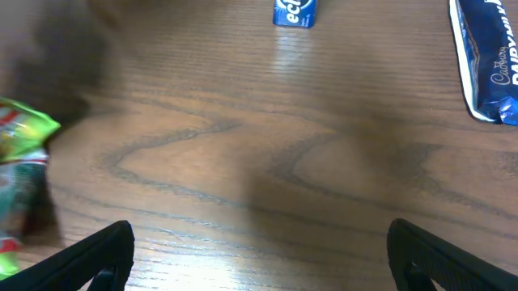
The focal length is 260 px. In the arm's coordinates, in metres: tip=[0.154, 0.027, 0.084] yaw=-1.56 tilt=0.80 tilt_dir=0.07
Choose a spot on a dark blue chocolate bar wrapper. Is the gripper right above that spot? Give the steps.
Dark blue chocolate bar wrapper: pixel (481, 25)
Going straight down, the gripper lands at: (264, 243)
Gap right in the picture ≈ 0.178 m
Gap up in the picture ≈ 0.168 m
Picture right, in the arm's axes = (cos(yaw), sin(yaw)) = (cos(-1.56), sin(-1.56)) = (0.011, -1.000)
Picture up, in the arm's axes = (-sin(yaw), cos(yaw)) = (1.000, 0.011)
Move = gap right * picture right + gap up * picture up = 0.178 * (0.011, -1.000) + 0.168 * (1.000, 0.011) = (0.170, -0.176) m
Goal = tip + move = (0.154, 0.027) + (0.170, -0.176) = (0.324, -0.149) m
Distance to move = sqrt(0.170^2 + (-0.176)^2) = 0.245 m
Lined up (within 0.02 m)? 0.245 >= 0.02, so no
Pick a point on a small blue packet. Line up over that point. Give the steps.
Small blue packet: pixel (301, 15)
Going straight down, the gripper lands at: (264, 243)
Gap right in the picture ≈ 0.033 m
Gap up in the picture ≈ 0.190 m
Picture right, in the arm's axes = (cos(yaw), sin(yaw)) = (cos(-1.56), sin(-1.56)) = (0.011, -1.000)
Picture up, in the arm's axes = (-sin(yaw), cos(yaw)) = (1.000, 0.011)
Move = gap right * picture right + gap up * picture up = 0.033 * (0.011, -1.000) + 0.190 * (1.000, 0.011) = (0.190, -0.031) m
Goal = tip + move = (0.154, 0.027) + (0.190, -0.031) = (0.344, -0.004) m
Distance to move = sqrt(0.190^2 + (-0.031)^2) = 0.193 m
Lined up already (within 0.02 m)? 0.193 >= 0.02, so no
